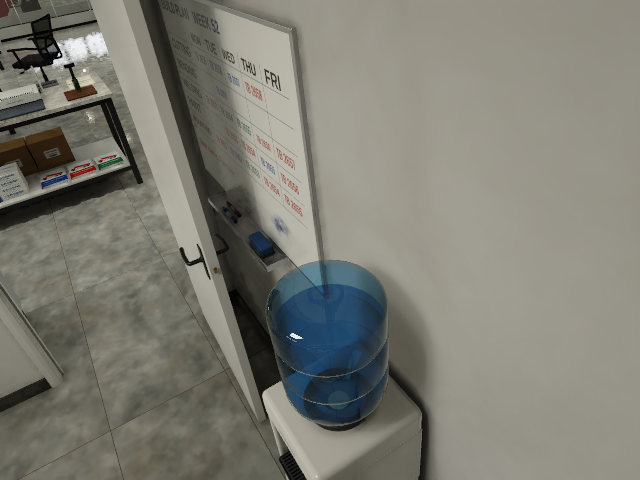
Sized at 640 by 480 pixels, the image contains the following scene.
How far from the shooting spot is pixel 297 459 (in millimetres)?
1181

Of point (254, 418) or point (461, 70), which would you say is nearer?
point (461, 70)

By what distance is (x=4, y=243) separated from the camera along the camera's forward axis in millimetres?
3816

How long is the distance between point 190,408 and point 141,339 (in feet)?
2.103

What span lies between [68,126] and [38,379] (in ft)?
13.578

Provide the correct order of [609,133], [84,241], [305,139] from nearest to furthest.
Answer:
[609,133] → [305,139] → [84,241]

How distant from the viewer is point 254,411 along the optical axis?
2.290m

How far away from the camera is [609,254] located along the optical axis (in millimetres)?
580

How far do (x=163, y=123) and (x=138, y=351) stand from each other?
1.823m

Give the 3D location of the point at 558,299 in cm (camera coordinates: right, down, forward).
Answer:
(34.6, 8.6, 68.0)

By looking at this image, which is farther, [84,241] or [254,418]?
[84,241]

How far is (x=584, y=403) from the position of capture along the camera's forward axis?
2.354 ft

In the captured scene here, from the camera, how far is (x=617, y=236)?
56.1cm

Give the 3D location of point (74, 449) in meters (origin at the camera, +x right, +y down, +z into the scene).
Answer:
(-1.202, 1.026, 2.298)

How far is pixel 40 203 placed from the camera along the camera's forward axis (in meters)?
4.283

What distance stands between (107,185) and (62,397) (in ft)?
7.878

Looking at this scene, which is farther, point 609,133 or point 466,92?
point 466,92

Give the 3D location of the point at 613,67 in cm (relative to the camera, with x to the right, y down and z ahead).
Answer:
(30.6, -18.0, 48.9)

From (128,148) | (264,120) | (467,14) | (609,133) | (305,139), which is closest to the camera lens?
(609,133)

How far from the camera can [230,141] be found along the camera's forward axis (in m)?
1.749

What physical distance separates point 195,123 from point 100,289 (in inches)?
67.31

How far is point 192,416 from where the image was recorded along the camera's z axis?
93.60 inches

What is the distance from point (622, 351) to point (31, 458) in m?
2.618
